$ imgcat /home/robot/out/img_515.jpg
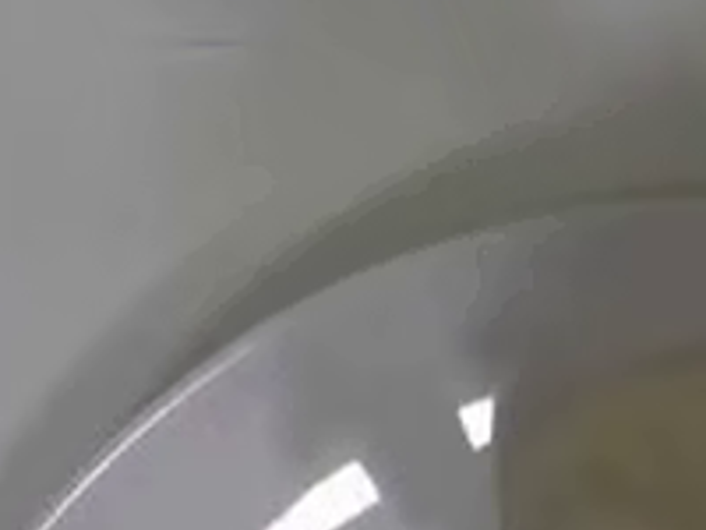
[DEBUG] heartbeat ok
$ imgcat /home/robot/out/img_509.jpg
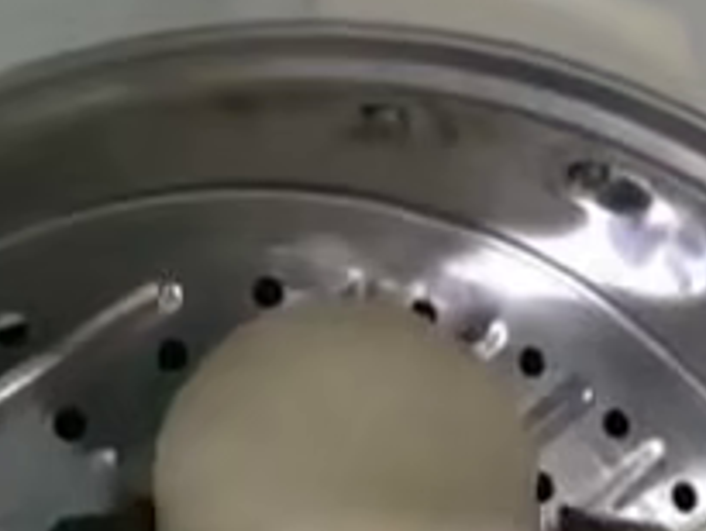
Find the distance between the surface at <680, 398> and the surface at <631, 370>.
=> 11 mm
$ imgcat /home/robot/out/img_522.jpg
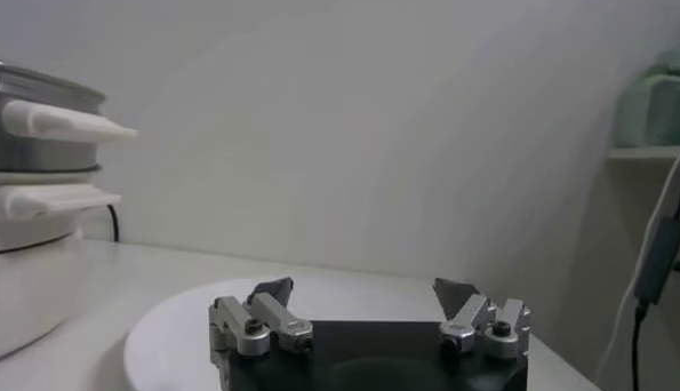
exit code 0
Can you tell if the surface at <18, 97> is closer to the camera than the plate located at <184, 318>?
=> Yes
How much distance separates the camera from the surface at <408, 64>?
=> 643 mm
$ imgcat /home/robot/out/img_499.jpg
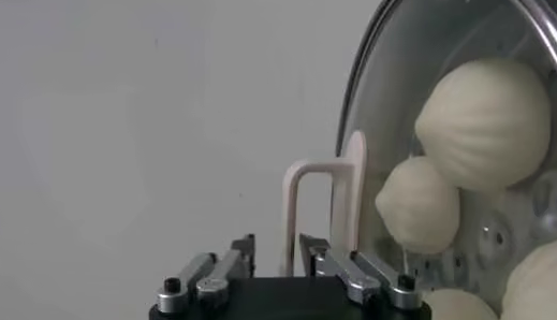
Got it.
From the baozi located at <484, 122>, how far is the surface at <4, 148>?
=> 665 mm
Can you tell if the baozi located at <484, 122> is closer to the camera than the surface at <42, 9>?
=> Yes
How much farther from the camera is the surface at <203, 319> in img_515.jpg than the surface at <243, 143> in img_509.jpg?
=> 44 mm
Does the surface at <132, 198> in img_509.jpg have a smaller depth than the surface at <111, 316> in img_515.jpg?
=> Yes
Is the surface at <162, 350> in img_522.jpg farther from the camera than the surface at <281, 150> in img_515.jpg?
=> Yes
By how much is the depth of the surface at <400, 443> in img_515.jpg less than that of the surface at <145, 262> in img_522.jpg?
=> 336 mm
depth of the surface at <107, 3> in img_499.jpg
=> 519 mm
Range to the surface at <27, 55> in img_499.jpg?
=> 531 mm
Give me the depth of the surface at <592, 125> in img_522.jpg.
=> 681 mm
